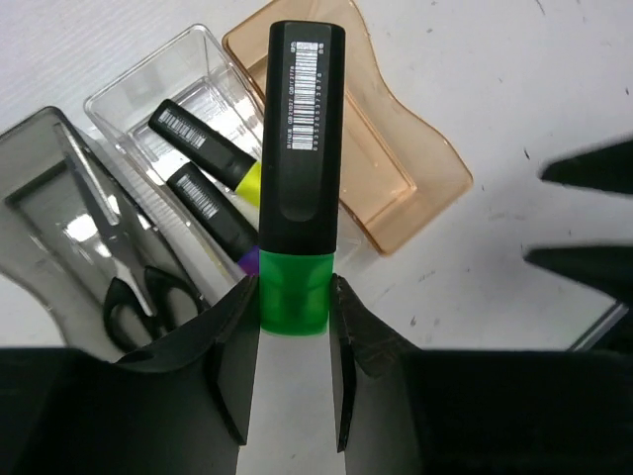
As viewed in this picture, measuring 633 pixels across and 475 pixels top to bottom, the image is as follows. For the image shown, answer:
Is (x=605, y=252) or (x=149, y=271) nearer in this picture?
(x=605, y=252)

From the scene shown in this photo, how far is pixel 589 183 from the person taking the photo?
0.514ft

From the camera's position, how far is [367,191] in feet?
0.99

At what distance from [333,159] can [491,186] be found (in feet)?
0.80

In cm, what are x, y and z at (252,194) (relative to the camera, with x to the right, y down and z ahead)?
(-3.9, -3.2, 26.8)

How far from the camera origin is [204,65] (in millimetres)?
273

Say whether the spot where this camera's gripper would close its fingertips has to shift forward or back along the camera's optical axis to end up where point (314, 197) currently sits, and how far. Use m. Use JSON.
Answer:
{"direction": "back", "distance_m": 0.018}

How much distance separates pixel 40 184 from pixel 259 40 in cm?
17.3

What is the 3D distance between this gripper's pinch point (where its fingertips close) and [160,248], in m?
0.15

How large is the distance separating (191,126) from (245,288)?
17.2 centimetres

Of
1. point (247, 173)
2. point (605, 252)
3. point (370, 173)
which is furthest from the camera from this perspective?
point (370, 173)

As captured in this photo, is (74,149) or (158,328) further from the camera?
(158,328)

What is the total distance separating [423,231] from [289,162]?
212mm

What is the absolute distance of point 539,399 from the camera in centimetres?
3.1

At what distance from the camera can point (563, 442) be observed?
0.03 metres

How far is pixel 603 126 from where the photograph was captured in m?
0.35

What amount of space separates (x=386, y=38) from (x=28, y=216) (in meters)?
0.29

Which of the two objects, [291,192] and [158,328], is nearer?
[291,192]

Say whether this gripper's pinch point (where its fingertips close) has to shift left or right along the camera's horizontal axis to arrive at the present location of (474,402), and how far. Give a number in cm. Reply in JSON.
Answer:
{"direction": "right", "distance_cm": 1.9}

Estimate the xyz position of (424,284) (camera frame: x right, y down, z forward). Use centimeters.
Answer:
(9.5, 3.5, 31.8)

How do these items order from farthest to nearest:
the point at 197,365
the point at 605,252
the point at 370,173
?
the point at 370,173, the point at 605,252, the point at 197,365

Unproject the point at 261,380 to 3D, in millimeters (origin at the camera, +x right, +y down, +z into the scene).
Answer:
(-36, 106, 294)

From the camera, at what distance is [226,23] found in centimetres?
27.5

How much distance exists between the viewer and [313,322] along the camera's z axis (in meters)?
0.14

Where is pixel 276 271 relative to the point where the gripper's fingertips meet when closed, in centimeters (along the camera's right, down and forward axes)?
(-0.6, -0.6, -1.2)

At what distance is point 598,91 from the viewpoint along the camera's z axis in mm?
342

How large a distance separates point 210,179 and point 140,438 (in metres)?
0.24
